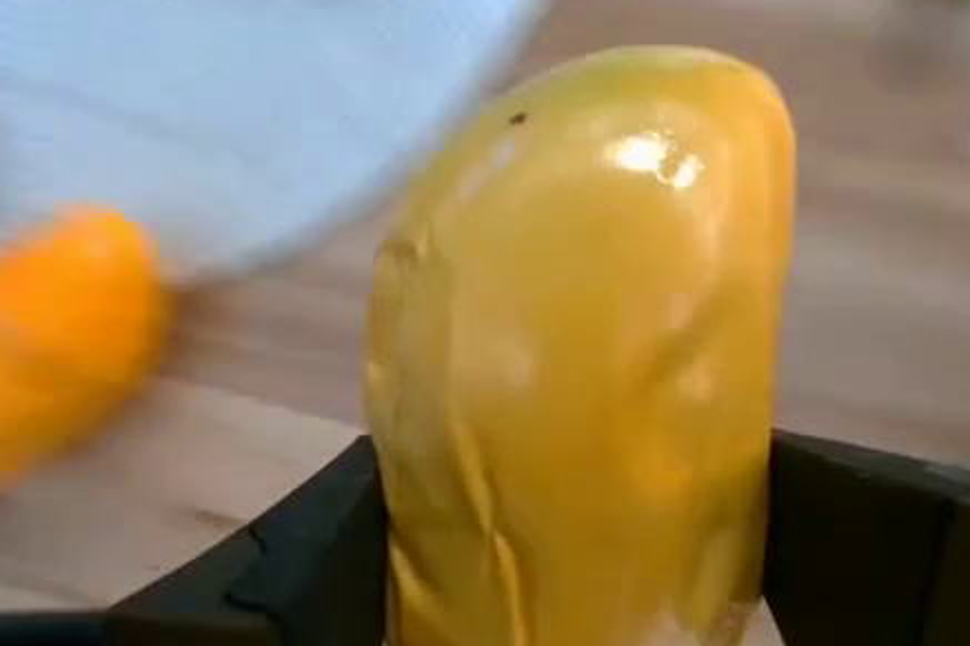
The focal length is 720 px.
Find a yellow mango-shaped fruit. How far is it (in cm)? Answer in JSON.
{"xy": [584, 249], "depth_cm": 8.0}
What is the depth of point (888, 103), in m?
0.24
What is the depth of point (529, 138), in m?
0.08
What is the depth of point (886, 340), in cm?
24.5
